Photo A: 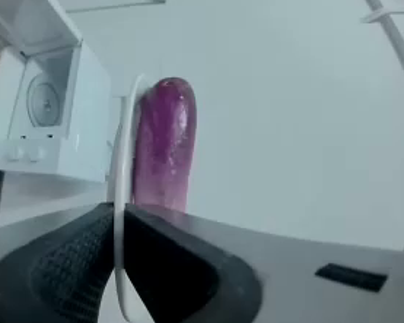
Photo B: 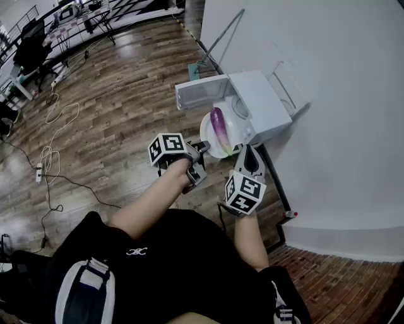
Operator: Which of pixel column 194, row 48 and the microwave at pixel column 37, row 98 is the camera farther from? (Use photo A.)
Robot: That would be pixel column 194, row 48.
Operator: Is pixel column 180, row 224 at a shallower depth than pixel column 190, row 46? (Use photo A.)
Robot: yes
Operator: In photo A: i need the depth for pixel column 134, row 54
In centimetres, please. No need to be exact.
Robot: Somewhere near 90 centimeters.
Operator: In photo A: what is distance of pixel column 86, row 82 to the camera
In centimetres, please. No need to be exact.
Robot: Depth: 58 centimeters.
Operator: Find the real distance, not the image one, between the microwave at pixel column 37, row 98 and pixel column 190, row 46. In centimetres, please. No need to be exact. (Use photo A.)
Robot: roughly 70 centimeters
